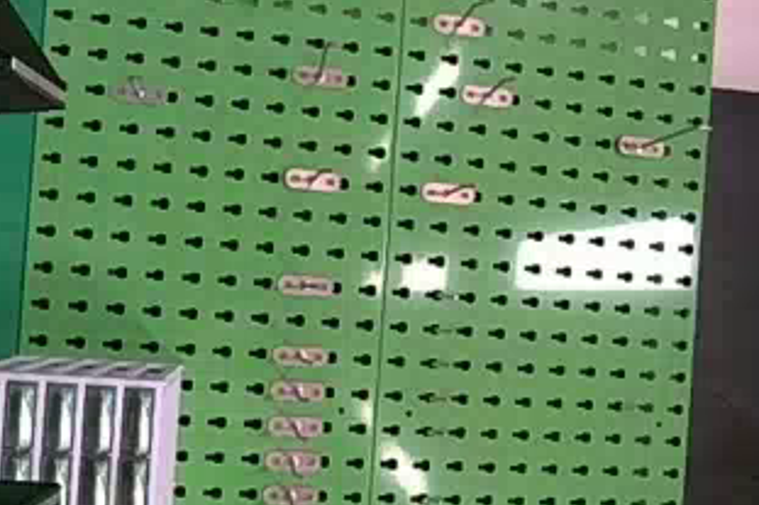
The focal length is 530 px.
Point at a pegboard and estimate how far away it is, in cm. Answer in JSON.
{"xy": [494, 313], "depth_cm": 77.7}
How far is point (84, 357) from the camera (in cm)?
71.4
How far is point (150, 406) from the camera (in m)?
0.577
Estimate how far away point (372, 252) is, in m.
0.761
